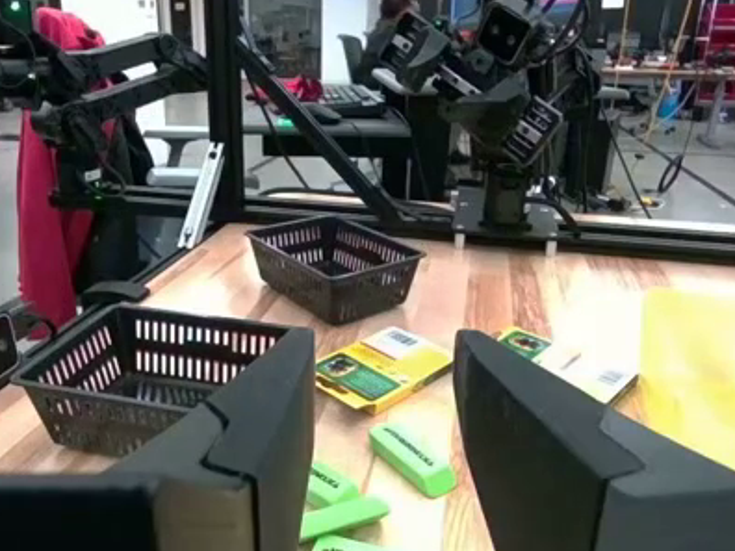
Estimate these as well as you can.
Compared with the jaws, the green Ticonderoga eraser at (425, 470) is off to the right.
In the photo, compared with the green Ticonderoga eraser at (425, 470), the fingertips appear higher.
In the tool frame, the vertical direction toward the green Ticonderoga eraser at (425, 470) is down.
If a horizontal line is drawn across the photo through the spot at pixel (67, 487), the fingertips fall above it.
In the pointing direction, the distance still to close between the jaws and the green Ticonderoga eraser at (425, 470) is 7.2 in.
